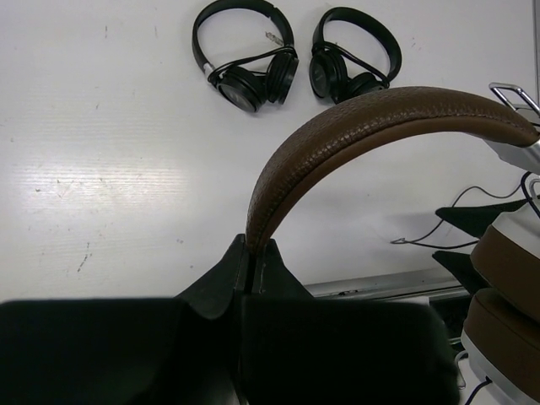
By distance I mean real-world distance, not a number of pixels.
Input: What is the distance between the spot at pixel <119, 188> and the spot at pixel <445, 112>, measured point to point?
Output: 16.9 in
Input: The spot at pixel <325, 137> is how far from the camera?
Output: 4.3 in
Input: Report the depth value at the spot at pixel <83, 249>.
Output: 17.1 in
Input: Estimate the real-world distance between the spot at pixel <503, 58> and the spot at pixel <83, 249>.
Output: 31.9 in
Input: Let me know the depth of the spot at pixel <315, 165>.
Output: 4.3 in
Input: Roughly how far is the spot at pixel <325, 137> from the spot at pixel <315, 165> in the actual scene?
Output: 0.4 in
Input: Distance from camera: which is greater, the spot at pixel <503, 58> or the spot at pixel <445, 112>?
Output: the spot at pixel <503, 58>
